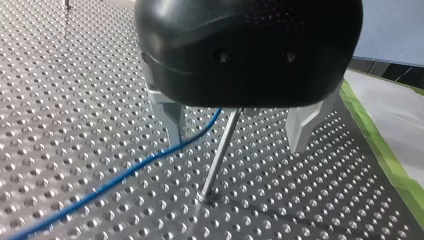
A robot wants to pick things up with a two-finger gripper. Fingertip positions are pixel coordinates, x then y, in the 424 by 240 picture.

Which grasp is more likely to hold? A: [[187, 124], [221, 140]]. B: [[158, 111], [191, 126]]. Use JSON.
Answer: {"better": "A", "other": "misses"}

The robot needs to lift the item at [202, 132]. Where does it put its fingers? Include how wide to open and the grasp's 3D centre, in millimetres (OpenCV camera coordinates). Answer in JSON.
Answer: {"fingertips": [[193, 128], [213, 138]], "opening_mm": 28, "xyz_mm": [-15, 5, 371]}

